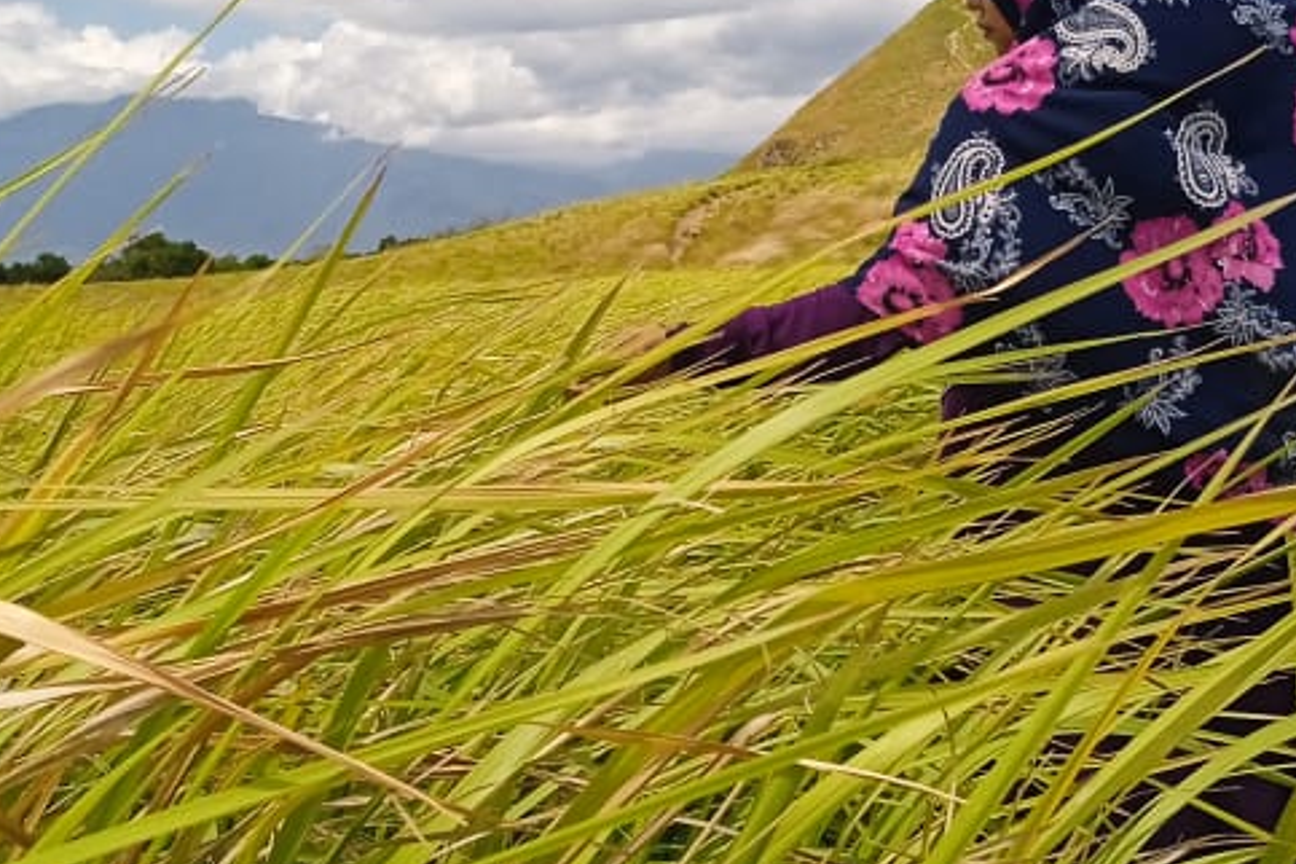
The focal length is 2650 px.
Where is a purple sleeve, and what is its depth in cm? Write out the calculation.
Location: (795, 331)
Opposite edges: (674, 352), (900, 331)
Size in the image = √((900 - 674)² + (352 - 331)²) = 227 px
True size ≈ 27.0 cm
Distance from the camera = focal length × true size / size in the image = 2650 × 27.0 / 227 = 315.2 cm
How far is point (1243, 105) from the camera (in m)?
3.31
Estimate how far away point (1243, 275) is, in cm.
331.2
